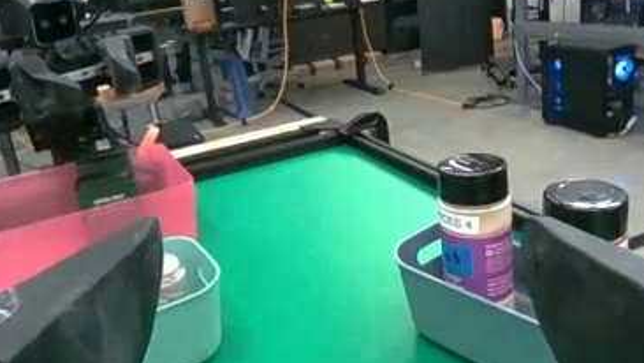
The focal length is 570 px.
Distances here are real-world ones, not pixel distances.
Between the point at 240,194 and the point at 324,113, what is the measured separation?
3920mm

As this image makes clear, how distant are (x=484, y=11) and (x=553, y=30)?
1394 mm

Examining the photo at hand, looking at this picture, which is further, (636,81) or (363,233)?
(636,81)

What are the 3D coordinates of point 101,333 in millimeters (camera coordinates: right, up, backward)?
(-30, -21, -77)

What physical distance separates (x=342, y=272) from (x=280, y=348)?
0.107 m

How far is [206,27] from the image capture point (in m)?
4.321

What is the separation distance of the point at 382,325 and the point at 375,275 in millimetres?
69

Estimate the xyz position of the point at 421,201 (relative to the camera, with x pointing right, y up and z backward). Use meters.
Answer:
(0.106, -0.021, -0.617)

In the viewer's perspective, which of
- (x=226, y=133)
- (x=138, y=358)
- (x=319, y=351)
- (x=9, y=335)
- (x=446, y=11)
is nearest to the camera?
(x=9, y=335)

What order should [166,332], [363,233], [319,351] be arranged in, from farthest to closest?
[363,233]
[319,351]
[166,332]

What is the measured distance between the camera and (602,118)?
3.273 m

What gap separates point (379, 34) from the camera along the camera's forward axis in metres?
5.336

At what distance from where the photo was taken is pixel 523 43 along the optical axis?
13.316ft

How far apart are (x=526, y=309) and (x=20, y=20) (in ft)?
1.718

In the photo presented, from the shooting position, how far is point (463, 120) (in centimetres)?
394.2

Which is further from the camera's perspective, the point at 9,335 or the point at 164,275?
the point at 164,275

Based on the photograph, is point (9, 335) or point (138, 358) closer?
point (9, 335)

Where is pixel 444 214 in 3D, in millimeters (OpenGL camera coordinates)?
(81, -21, -386)

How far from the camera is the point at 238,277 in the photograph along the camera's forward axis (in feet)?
1.671

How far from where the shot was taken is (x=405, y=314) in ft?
1.409

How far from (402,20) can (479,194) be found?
206.37 inches

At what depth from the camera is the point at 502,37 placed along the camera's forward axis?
5.189 m

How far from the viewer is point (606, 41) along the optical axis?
329.6cm
